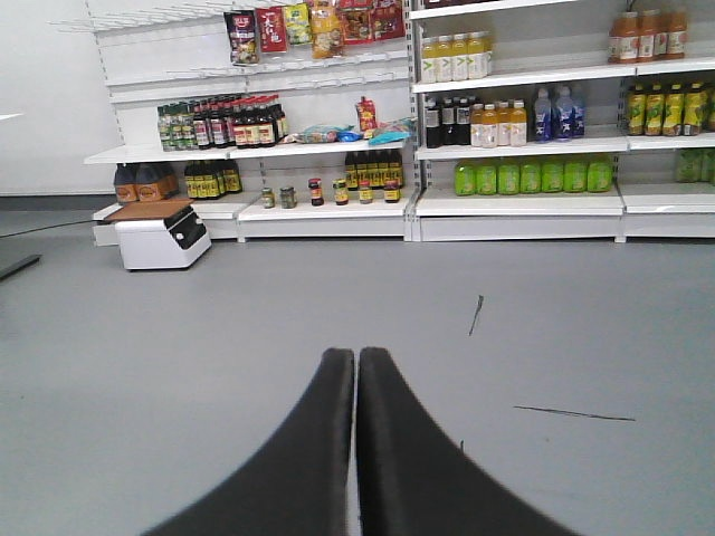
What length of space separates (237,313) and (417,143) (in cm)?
127.0

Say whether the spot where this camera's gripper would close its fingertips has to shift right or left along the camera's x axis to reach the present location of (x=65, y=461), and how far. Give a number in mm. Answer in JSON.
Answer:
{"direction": "left", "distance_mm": 780}

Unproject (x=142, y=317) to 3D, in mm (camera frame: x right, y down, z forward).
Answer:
(-864, 266, 2279)

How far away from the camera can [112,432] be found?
63.44 inches

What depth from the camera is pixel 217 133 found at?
9.607 ft

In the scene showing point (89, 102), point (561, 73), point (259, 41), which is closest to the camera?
point (561, 73)

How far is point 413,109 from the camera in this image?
110.81 inches

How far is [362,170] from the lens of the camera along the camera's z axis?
9.521 ft

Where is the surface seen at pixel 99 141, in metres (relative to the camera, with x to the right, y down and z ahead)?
(-1.621, -0.717, 3.567)

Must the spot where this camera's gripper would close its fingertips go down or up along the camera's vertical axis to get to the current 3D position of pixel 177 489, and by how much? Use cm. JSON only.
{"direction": "down", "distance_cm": 55.3}

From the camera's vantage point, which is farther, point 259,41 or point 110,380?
point 259,41

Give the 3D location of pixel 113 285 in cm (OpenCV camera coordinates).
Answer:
(-113.2, 15.3, 262.8)

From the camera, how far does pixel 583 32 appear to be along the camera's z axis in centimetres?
248.8

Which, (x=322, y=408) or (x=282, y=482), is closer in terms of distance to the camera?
(x=282, y=482)

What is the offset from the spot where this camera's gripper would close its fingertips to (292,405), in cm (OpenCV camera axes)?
(-18.0, 41.9, 150.5)

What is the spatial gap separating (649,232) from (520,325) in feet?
3.006

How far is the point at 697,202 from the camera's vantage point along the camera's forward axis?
231.5 cm

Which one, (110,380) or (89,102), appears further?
(89,102)

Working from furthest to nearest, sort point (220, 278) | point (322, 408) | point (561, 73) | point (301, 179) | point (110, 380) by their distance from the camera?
1. point (301, 179)
2. point (220, 278)
3. point (561, 73)
4. point (110, 380)
5. point (322, 408)

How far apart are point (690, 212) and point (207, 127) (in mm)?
2309

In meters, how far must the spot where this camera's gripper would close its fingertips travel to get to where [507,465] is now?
1.349

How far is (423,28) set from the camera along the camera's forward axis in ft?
8.709

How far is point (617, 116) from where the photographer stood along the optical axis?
2593 mm

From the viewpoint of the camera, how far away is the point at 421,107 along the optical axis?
9.118 ft

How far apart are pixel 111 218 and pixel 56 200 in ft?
5.046

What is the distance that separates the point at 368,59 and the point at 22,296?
6.618 feet

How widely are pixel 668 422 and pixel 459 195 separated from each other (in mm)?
1556
